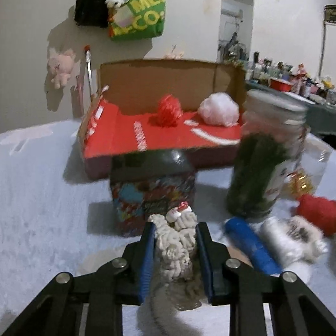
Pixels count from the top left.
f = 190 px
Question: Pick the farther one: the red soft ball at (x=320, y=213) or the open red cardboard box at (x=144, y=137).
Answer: I think the open red cardboard box.

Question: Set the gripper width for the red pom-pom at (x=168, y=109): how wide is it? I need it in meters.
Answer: Roughly 0.053 m.

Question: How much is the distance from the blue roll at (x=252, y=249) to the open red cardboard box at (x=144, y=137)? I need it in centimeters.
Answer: It's about 25.9 cm.

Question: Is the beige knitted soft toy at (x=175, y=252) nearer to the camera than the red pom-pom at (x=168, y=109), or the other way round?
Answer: The beige knitted soft toy is nearer the lens.

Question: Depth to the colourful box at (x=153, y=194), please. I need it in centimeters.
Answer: About 14.6 cm.

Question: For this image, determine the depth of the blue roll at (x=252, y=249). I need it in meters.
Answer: I'd say 0.146 m.

